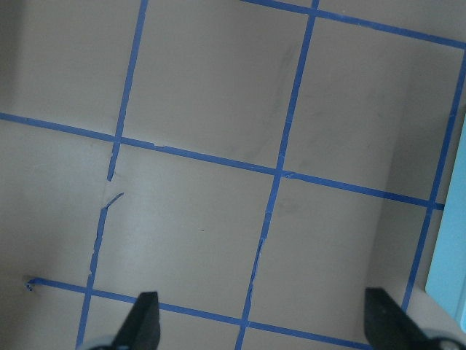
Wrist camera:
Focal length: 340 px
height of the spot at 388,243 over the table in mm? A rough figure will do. Approximately 0 mm.
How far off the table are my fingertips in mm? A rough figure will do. Approximately 356 mm.
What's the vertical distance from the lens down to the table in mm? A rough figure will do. Approximately 510 mm.
